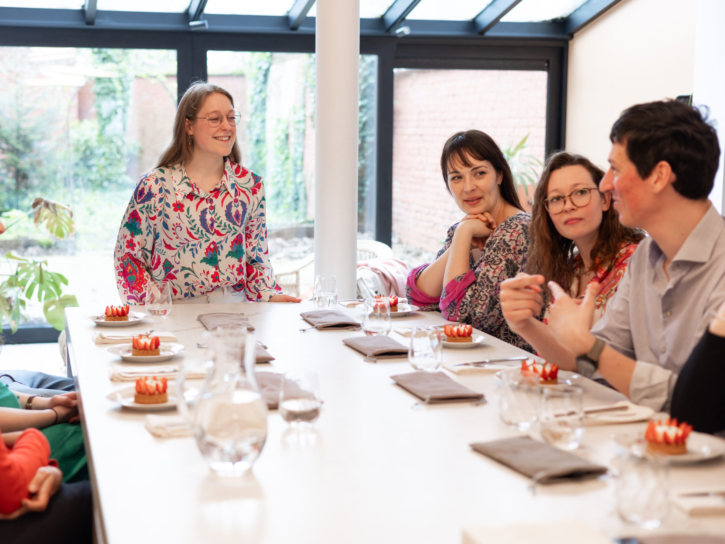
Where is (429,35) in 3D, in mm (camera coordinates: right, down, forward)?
(515, -1809, 5755)

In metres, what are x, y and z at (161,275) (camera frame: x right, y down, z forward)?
(-0.84, 0.01, 3.12)

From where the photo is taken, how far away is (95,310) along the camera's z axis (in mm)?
2763

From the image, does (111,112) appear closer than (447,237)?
No

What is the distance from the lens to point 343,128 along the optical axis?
4007mm

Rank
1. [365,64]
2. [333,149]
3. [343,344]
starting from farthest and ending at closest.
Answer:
[365,64], [333,149], [343,344]

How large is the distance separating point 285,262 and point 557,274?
11.8 feet

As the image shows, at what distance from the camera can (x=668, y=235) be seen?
1.72m

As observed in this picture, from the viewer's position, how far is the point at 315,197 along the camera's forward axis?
4.13 metres

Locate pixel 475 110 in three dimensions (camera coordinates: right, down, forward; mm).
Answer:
(904, -1293, 6018)

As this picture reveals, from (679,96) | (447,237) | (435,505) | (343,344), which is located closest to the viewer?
(435,505)

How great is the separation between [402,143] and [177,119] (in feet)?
9.81

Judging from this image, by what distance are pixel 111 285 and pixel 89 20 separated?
6.27 ft

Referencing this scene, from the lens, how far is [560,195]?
2.34 metres

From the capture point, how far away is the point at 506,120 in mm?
6101

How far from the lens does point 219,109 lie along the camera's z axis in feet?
10.2

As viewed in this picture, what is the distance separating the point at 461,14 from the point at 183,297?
12.0ft

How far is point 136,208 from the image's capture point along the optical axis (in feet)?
10.0

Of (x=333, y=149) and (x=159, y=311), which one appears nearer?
(x=159, y=311)

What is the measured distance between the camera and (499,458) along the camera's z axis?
1.30m

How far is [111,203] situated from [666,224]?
4671mm

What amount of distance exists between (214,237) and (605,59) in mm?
3803

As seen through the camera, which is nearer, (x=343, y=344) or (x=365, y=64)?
(x=343, y=344)
